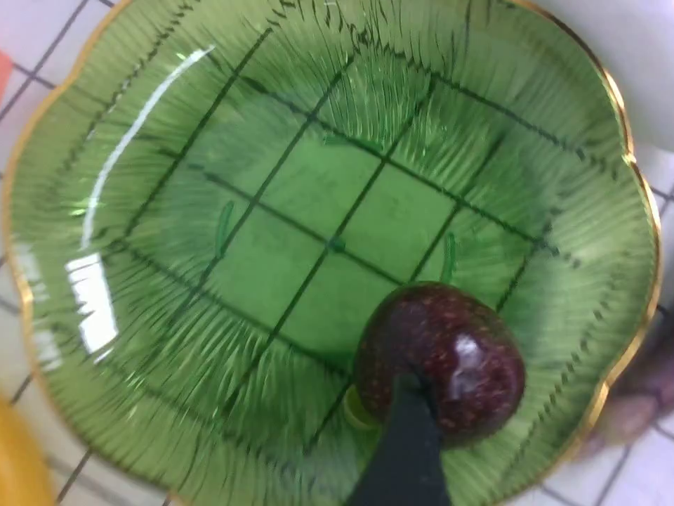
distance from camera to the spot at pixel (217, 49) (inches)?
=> 11.2 in
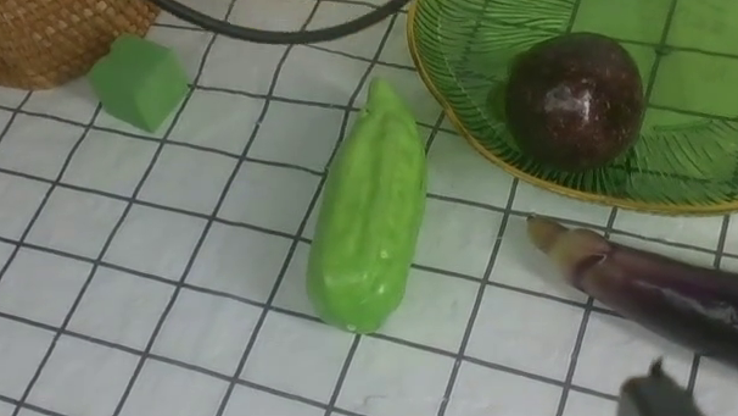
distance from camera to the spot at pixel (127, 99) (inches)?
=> 22.6 in
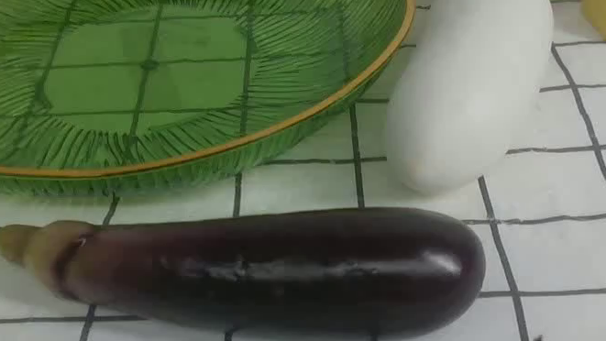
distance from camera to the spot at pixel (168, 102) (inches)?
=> 14.9 in
